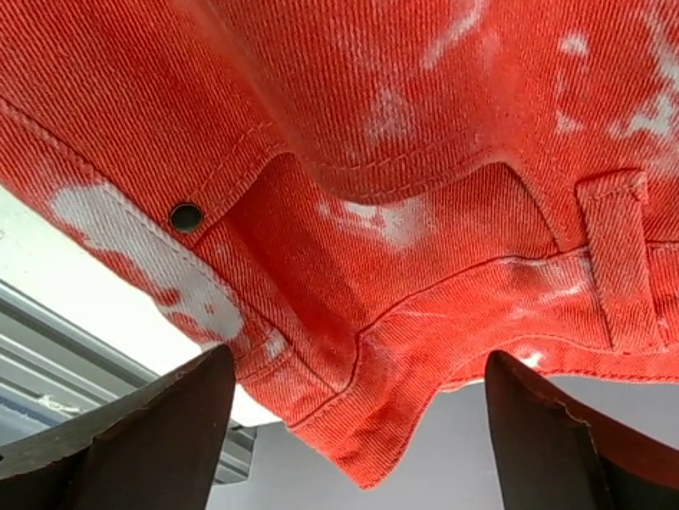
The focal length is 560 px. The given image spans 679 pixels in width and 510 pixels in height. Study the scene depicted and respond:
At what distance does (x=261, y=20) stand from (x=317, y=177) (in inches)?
1.20

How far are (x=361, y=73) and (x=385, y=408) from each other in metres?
0.122

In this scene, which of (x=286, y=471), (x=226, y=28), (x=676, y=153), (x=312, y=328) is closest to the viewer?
(x=226, y=28)

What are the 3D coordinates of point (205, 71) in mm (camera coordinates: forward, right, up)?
(117, -26, 36)

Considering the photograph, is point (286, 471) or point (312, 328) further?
point (286, 471)

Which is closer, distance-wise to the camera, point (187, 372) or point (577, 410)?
point (577, 410)

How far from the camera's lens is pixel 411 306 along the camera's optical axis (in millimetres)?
176

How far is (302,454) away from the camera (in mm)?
353

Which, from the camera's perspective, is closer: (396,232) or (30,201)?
(30,201)

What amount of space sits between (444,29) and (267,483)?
32.9 centimetres

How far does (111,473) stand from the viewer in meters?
0.081

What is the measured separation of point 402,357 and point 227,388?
66 millimetres

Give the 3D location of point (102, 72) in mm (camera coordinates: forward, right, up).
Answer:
(110, -44, 33)

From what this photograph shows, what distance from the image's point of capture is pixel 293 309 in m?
0.153

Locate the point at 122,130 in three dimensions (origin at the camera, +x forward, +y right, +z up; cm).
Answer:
(11.6, -4.2, 2.4)

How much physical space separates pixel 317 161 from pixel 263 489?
12.03 inches

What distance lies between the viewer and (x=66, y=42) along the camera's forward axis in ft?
0.345

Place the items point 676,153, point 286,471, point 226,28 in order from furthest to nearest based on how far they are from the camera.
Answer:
1. point 286,471
2. point 676,153
3. point 226,28

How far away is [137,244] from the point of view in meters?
0.130

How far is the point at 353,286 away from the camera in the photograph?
0.566ft

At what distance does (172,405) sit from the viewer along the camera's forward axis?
0.347 ft

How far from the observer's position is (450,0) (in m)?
0.089

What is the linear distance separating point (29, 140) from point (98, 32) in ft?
0.081
